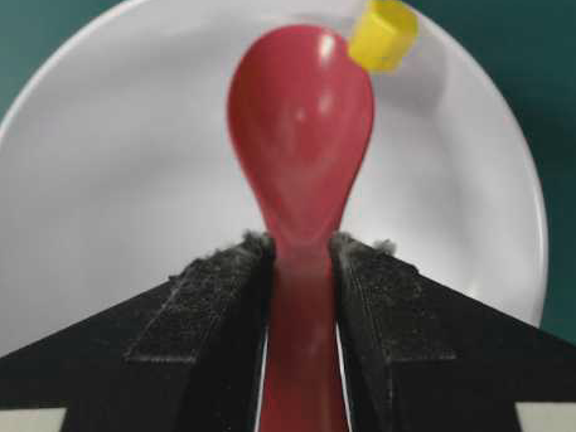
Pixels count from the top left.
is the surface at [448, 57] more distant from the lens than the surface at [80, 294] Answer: no
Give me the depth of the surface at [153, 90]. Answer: around 25.4 cm
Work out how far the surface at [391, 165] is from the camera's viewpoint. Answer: around 26.0 cm
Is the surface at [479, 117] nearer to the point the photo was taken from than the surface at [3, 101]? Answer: yes
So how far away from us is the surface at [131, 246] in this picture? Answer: around 26.6 cm
